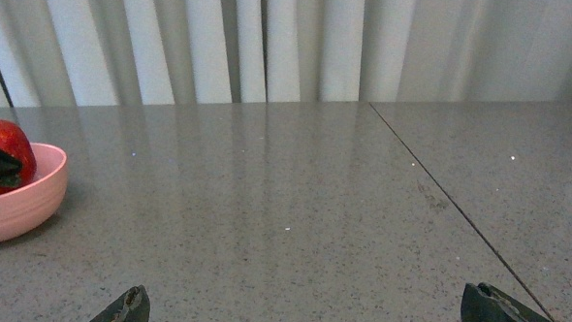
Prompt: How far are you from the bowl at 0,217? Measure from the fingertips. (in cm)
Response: Approximately 29.1 centimetres.

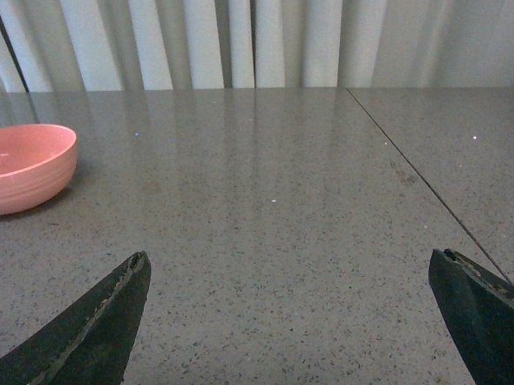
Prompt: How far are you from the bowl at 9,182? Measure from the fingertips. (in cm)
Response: Approximately 28.6 centimetres.

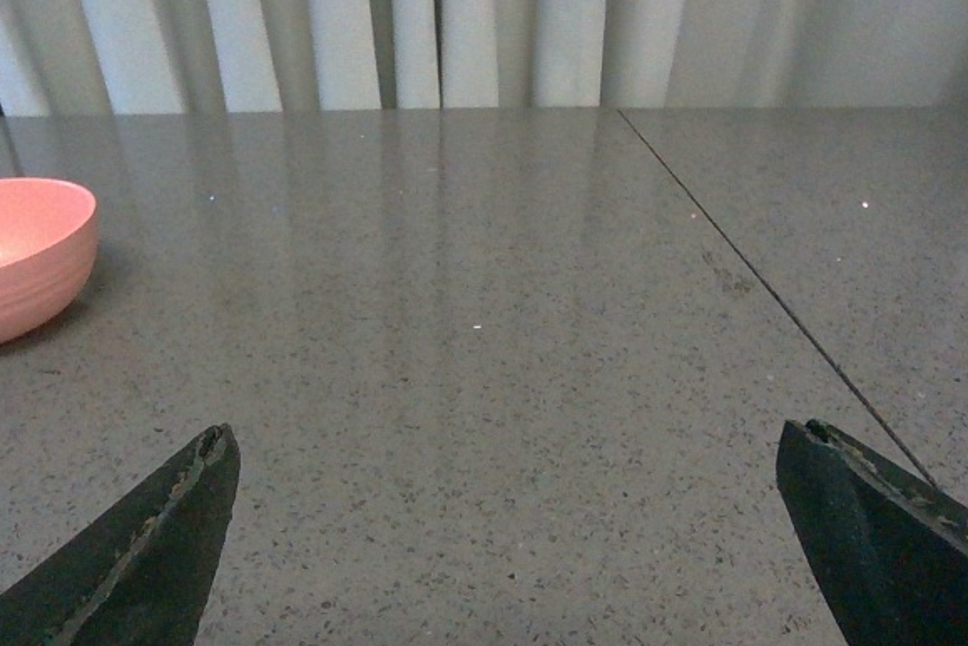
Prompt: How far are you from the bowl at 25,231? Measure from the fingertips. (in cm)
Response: Approximately 39.0 centimetres.

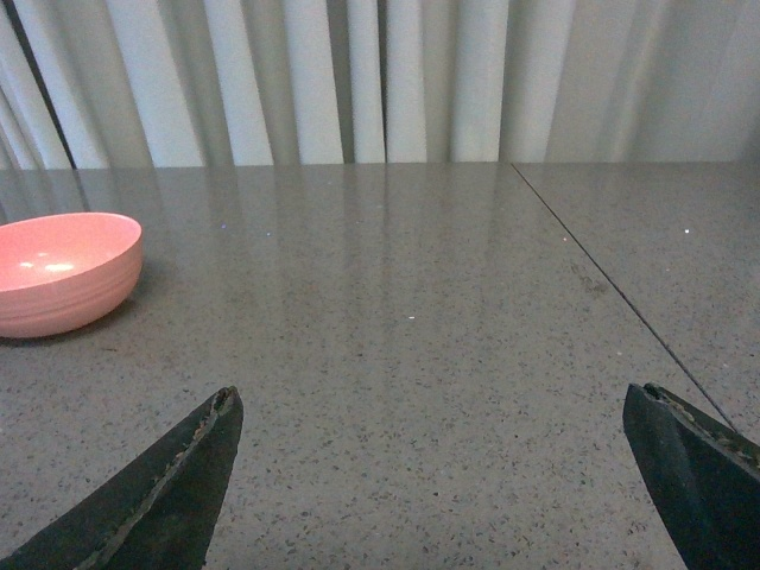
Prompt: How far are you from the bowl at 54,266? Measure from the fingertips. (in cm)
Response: Approximately 40.3 centimetres.

